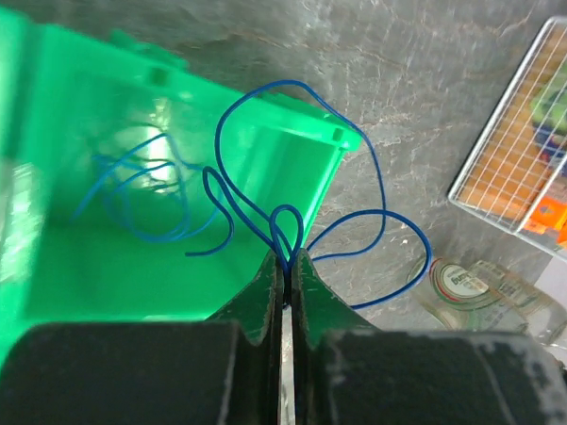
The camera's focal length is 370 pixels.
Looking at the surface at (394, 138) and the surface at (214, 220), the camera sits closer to the surface at (214, 220).
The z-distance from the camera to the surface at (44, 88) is 11.3 cm.
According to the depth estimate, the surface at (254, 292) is 9.8 cm from the camera.
